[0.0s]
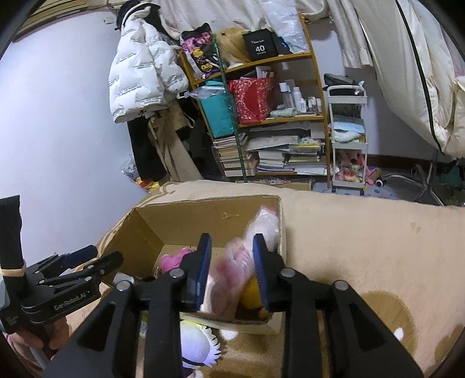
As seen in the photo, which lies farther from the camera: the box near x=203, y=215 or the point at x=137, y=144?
The point at x=137, y=144.
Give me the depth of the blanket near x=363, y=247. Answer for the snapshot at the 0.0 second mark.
21.7 cm.
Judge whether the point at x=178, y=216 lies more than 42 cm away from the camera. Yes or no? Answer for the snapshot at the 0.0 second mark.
No.
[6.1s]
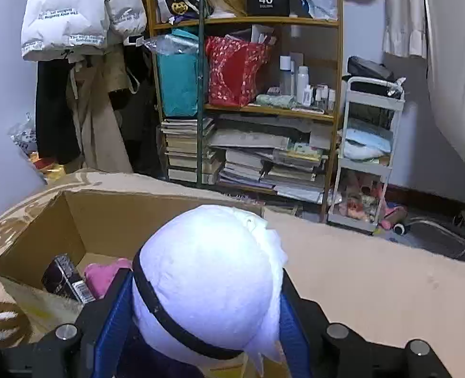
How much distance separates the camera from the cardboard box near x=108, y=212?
32.4 cm.
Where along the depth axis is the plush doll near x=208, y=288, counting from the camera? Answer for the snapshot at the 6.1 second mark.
9.3 cm.
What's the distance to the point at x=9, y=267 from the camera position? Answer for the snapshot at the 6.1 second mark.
22.3 cm.
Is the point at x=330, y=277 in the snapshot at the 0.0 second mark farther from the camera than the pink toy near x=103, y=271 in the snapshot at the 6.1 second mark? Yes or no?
No.
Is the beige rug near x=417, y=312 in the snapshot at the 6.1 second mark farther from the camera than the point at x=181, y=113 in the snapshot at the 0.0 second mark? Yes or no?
No.
